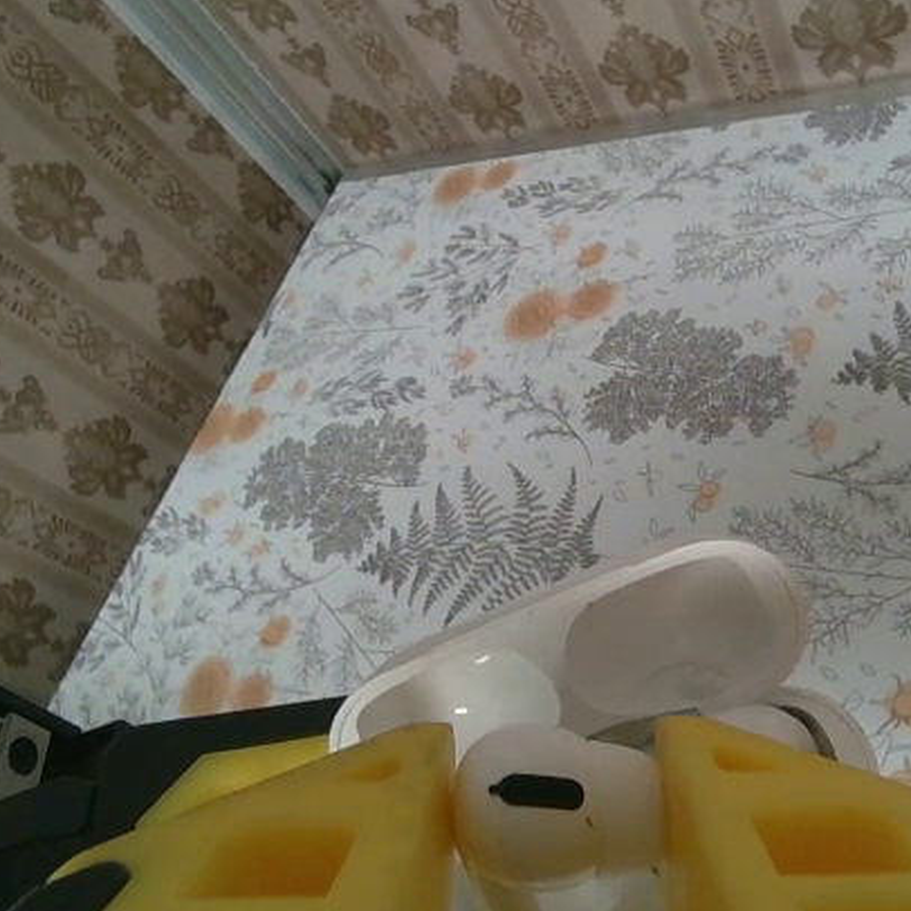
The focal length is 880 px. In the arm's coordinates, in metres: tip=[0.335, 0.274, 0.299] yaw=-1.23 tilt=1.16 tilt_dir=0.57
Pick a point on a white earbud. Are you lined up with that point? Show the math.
White earbud: pixel (535, 806)
Going straight down, the gripper lands at: (556, 761)
Gap right in the image ≈ 0.002 m
Gap up in the image ≈ -0.006 m
Image right, in the arm's axes = (cos(yaw), sin(yaw)) = (cos(-1.23), sin(-1.23)) = (0.334, -0.942)
Image up, in the arm's axes = (-sin(yaw), cos(yaw)) = (0.942, 0.334)
Move = gap right × image right + gap up × image up = 0.002 × (0.334, -0.942) + (-0.006) × (0.942, 0.334) = (-0.005, -0.004) m
New position = tip + move = (0.335, 0.274) + (-0.005, -0.004) = (0.330, 0.270) m
Length of the move = √((-0.005)² + (-0.004)²) = 0.006 m
Lined up (within 0.02 m)? 0.006 < 0.02, so yes
